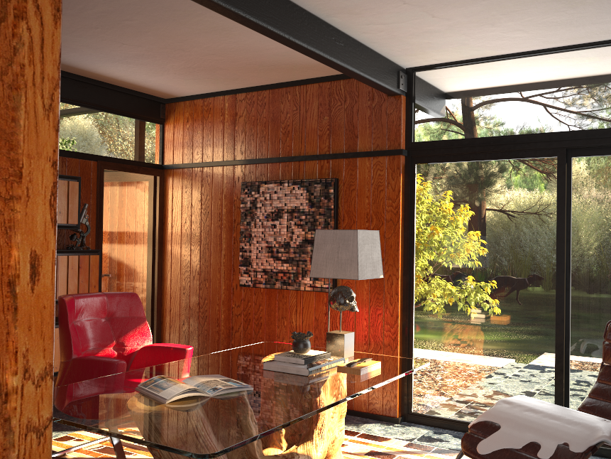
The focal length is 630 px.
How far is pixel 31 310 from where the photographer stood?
877 millimetres

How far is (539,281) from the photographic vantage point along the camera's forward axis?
13.4 feet

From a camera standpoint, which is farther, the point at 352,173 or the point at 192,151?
the point at 192,151

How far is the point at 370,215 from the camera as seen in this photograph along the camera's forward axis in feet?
15.3

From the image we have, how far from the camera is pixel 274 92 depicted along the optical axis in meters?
5.16

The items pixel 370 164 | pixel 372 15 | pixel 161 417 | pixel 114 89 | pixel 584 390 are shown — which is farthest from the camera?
pixel 114 89

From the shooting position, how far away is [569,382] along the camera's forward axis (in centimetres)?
401

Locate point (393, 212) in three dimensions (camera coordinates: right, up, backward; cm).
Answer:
(64, 13, -457)

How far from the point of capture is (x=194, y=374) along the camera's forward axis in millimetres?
3100

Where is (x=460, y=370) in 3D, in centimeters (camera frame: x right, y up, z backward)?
(108, -98, -435)

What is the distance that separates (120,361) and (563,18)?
3075 mm

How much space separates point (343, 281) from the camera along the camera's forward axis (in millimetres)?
4776

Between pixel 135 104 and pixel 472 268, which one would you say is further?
pixel 135 104

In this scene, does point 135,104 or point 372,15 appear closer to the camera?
point 372,15

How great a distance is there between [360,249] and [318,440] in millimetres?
1033

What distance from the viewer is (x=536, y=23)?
11.9 ft

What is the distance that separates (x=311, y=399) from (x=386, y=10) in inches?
83.9

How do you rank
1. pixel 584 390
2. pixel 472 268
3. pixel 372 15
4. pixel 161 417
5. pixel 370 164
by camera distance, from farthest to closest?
pixel 370 164 > pixel 472 268 > pixel 584 390 > pixel 372 15 > pixel 161 417

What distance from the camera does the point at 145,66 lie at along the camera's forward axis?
4.71 m

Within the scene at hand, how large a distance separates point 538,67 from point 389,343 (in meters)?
2.15

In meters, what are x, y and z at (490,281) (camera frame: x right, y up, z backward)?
(1.26, -0.35, -4.26)

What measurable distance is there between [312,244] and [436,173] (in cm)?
109

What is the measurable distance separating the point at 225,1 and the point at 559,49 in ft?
7.58
